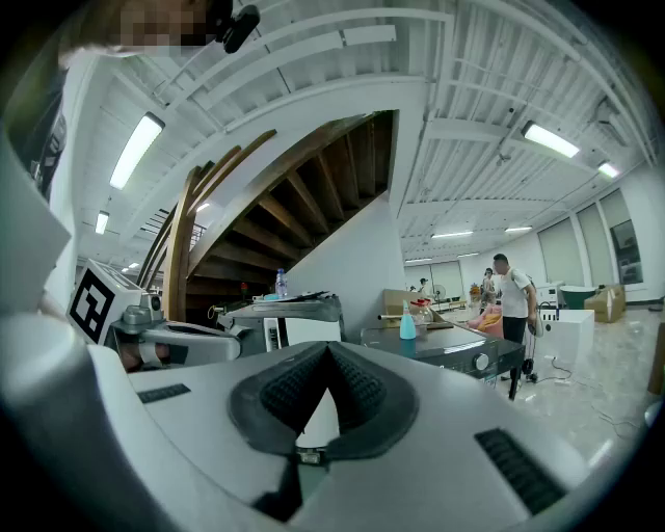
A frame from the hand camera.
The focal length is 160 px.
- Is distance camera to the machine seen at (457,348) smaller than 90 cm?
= Yep.
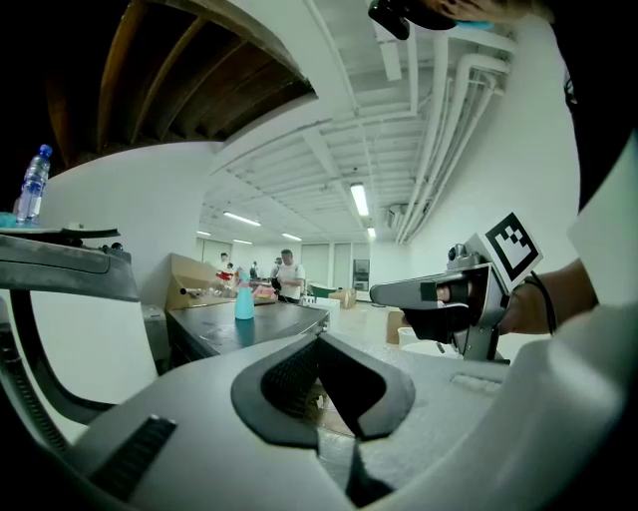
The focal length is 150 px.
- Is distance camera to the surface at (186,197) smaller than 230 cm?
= Yep.
